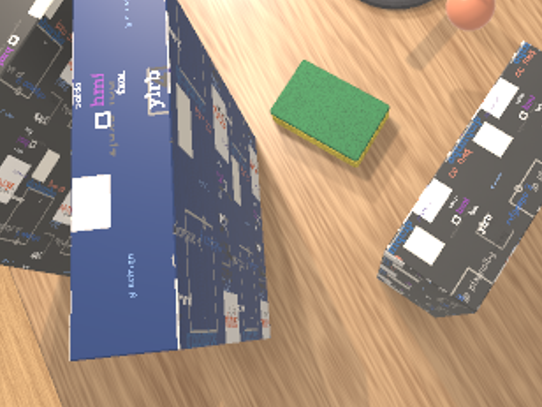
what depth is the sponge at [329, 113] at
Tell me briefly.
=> The depth is 571 millimetres.
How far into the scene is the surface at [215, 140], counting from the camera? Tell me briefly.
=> That's 415 millimetres.
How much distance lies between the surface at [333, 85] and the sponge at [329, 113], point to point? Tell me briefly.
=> Just about 29 millimetres.
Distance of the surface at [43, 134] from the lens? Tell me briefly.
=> Approximately 392 millimetres.
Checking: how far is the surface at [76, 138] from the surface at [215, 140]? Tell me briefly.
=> Somewhere around 116 millimetres.
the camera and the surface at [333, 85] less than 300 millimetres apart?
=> No.
